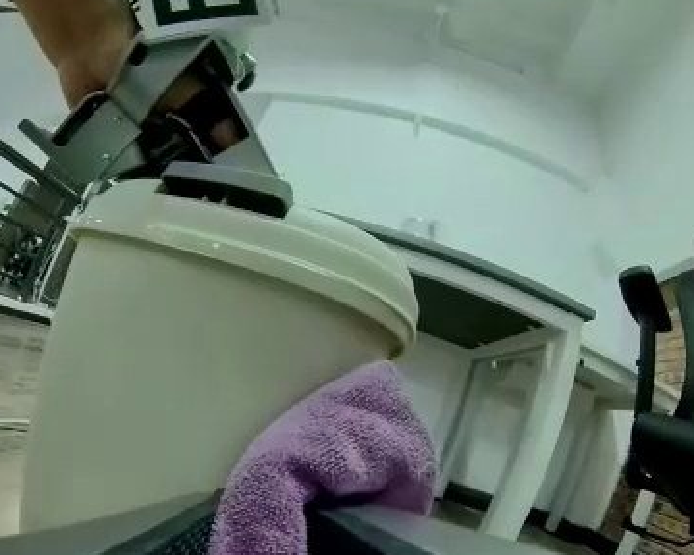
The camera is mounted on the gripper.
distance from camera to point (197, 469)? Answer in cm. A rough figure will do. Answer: approximately 9cm
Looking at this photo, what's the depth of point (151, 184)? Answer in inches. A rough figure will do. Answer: approximately 5in
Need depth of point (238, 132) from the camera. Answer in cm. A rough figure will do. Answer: approximately 15cm
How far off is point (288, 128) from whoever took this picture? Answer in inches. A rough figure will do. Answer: approximately 76in
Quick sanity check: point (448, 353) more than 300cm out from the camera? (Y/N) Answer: N
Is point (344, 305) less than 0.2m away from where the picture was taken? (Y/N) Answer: Y
